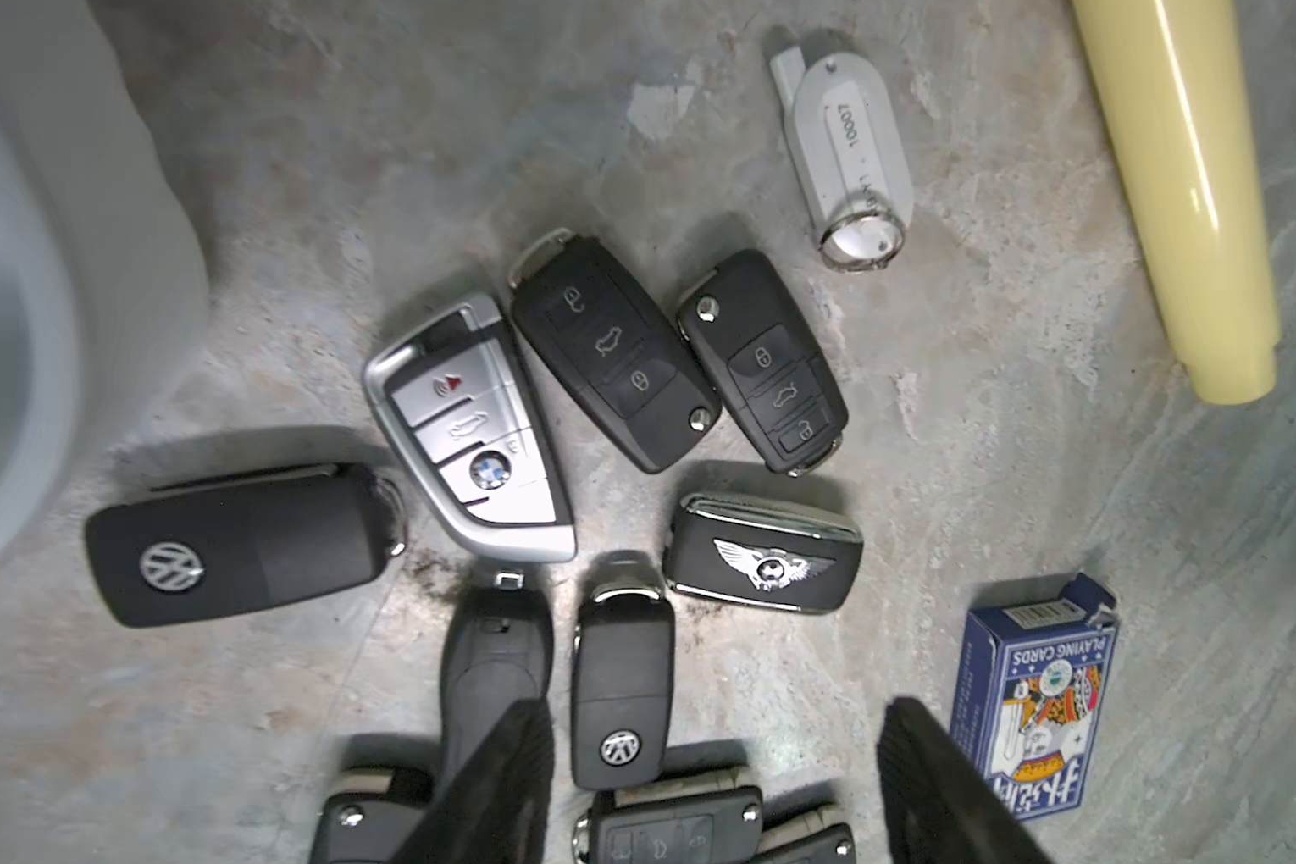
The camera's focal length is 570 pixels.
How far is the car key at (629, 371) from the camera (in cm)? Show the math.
True size ≈ 7.0 cm
Opposite edges: (533, 246), (689, 448)
Apparent size = √((689 - 533)² + (448 - 246)²) = 255 px
Distance from the camera = focal length · true size / apparent size = 570 · 7.0 / 255 = 15.6 cm
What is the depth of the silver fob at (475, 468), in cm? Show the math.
True size ≈ 6.8 cm
Opposite edges: (424, 324), (509, 560)
Apparent size = √((509 - 424)² + (560 - 324)²) = 251 px
Distance from the camera = focal length · true size / apparent size = 570 · 6.8 / 251 = 15.4 cm
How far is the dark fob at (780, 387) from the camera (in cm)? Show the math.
True size ≈ 6.7 cm
Opposite edges: (712, 273), (823, 460)
Apparent size = √((823 - 712)² + (460 - 273)²) = 217 px
Distance from the camera = focal length · true size / apparent size = 570 · 6.7 / 217 = 17.6 cm
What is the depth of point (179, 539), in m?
0.141
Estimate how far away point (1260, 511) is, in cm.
27.4
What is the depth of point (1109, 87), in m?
0.179
